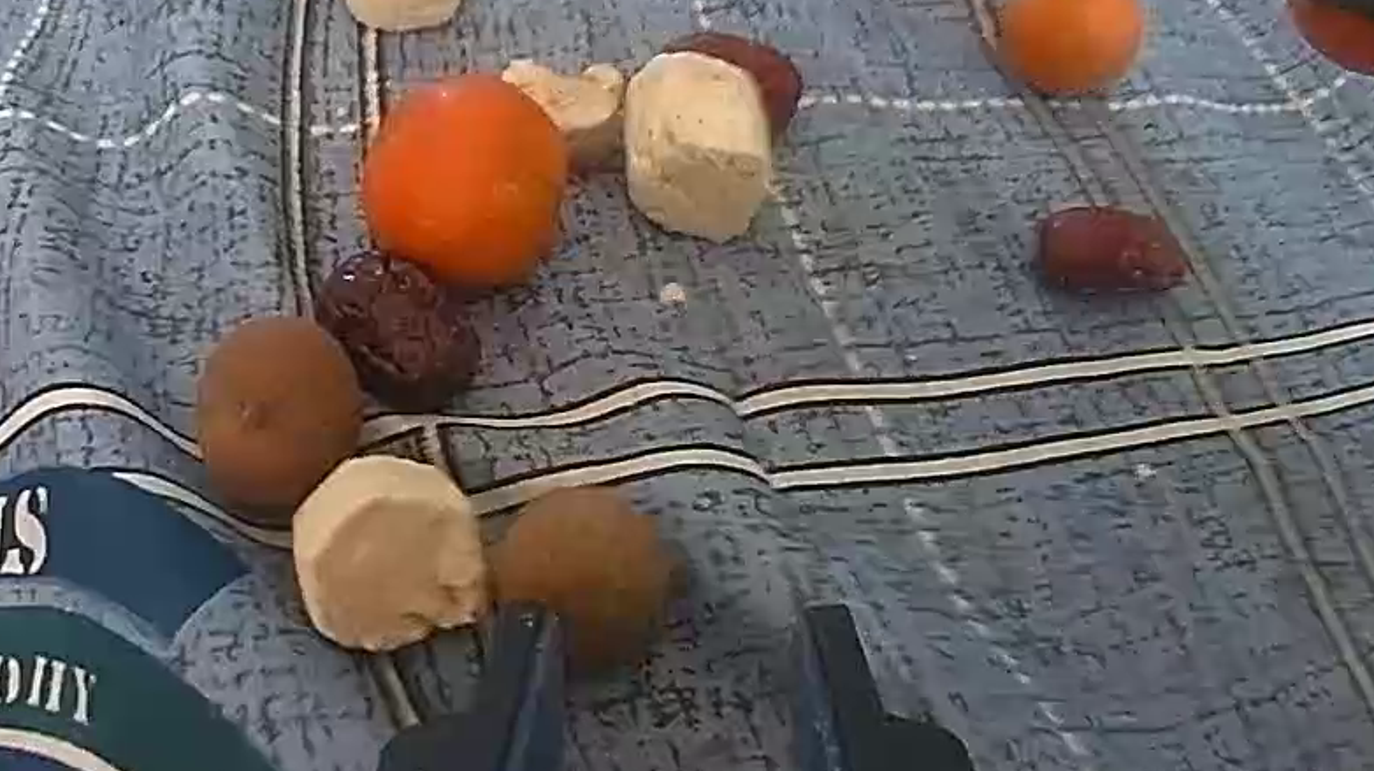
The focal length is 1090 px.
### For a two-finger grasp, how wide is the orange at pixel [468, 160] (centimeters)?
3.1

### Quick one: depth of the round brown fruit at pixel [282, 406] (centimeters)?
13.4

